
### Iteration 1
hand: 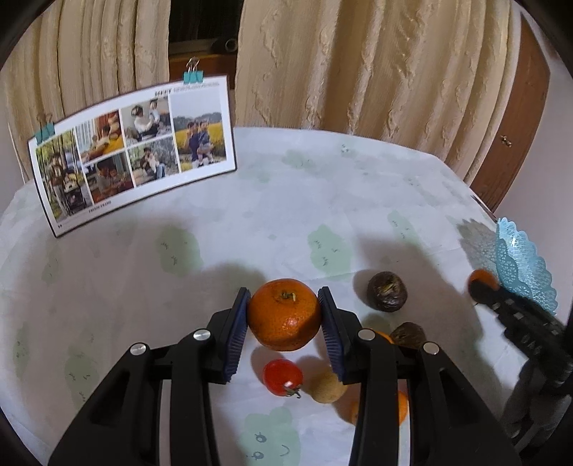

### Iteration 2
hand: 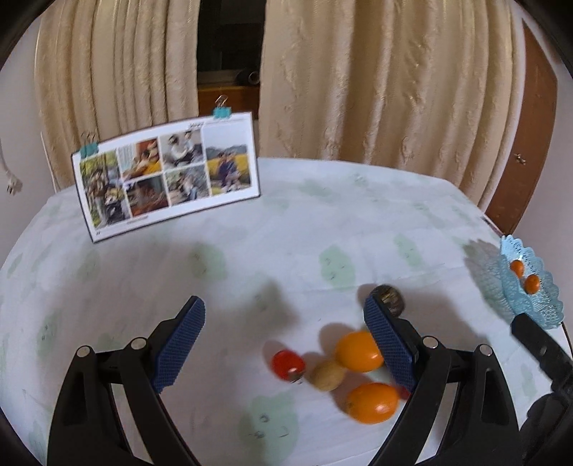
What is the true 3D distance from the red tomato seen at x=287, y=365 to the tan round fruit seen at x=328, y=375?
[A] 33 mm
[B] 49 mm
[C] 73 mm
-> [A] 33 mm
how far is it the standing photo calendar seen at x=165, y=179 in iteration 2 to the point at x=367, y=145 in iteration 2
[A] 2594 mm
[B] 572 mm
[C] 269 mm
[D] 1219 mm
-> [B] 572 mm
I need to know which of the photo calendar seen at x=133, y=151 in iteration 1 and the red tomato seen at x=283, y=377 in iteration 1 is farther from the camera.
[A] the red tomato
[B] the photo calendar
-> [B] the photo calendar
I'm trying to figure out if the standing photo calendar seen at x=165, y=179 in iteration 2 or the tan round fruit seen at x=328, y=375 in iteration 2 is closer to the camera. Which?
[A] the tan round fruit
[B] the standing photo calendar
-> [A] the tan round fruit
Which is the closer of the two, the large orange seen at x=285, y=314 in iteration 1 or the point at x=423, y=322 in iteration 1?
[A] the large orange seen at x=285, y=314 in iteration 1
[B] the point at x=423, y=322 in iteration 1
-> [A] the large orange seen at x=285, y=314 in iteration 1
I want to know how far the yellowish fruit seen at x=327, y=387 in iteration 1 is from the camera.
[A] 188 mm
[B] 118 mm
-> [B] 118 mm
